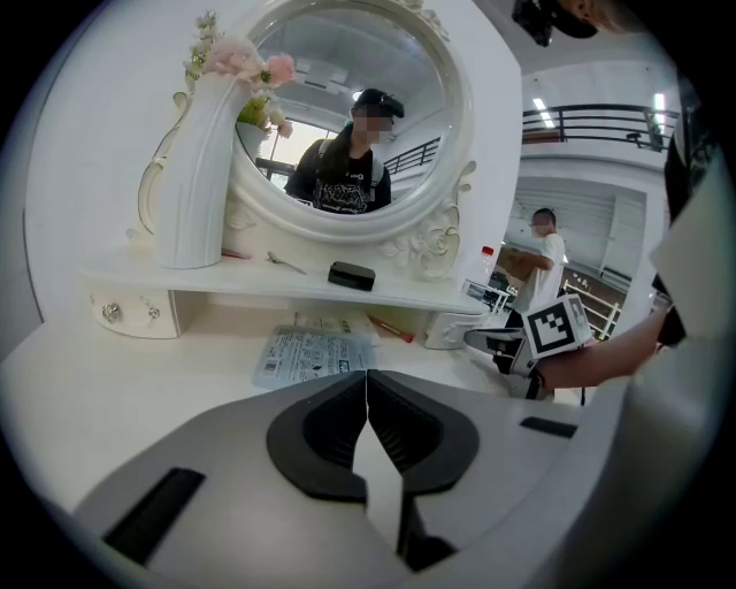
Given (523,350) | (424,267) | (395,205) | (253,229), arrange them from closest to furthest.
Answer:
(523,350), (253,229), (395,205), (424,267)

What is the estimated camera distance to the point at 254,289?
0.166 meters

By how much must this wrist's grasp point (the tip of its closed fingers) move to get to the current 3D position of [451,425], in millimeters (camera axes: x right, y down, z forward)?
(24, -3, -57)

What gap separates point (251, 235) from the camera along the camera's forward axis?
23.7cm

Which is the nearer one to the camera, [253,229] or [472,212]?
[253,229]

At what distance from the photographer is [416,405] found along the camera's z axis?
2.61 inches

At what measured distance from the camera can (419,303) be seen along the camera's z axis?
26.3 centimetres

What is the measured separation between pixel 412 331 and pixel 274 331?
0.244 metres

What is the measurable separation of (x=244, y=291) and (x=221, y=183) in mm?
144

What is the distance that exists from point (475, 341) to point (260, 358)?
0.334 m

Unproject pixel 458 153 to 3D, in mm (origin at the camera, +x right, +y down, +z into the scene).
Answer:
(200, -305, 295)

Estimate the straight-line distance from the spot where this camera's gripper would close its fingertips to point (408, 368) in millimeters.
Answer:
154

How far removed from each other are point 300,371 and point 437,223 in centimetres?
37.5

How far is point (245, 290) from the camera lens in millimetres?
161

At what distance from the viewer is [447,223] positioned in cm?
36.6

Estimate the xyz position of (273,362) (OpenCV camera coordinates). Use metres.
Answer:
(-0.112, 0.085, 0.183)

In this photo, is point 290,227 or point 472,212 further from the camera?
point 472,212

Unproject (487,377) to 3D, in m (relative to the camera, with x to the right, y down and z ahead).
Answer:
(0.209, 0.150, 0.249)

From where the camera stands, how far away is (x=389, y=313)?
0.354 m

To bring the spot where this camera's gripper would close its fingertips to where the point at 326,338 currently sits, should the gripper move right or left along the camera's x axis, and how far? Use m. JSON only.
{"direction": "left", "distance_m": 0.070}

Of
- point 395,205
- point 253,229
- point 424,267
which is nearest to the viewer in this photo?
point 253,229

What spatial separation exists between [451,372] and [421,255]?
0.242 metres

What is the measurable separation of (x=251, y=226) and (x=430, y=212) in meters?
0.332

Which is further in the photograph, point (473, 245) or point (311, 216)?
point (473, 245)

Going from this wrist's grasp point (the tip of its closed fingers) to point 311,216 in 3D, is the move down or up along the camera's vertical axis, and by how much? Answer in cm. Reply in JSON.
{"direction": "up", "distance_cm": 17.0}

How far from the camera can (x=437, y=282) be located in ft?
1.373

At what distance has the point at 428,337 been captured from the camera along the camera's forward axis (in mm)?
307
